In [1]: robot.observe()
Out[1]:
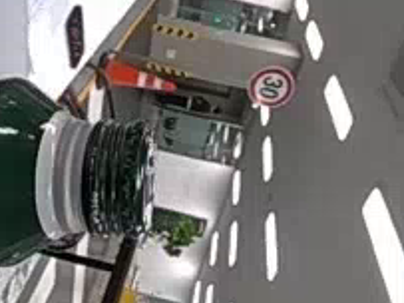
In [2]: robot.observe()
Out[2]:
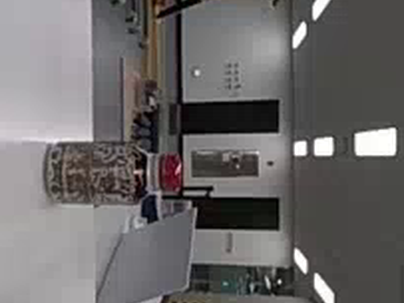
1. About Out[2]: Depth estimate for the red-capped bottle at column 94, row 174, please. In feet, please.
1.4 feet
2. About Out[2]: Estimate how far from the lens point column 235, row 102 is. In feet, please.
35.7 feet
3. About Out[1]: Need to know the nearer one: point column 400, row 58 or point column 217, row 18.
point column 400, row 58
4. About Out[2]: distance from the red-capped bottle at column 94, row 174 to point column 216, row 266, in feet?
35.9 feet
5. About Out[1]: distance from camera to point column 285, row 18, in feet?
35.0 feet
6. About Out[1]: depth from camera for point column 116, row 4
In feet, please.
4.7 feet
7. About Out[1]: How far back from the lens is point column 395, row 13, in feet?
15.1 feet
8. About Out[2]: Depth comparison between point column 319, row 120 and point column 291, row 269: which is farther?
point column 291, row 269
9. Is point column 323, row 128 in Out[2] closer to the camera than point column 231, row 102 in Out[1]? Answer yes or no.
yes
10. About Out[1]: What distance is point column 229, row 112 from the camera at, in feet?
37.0 feet
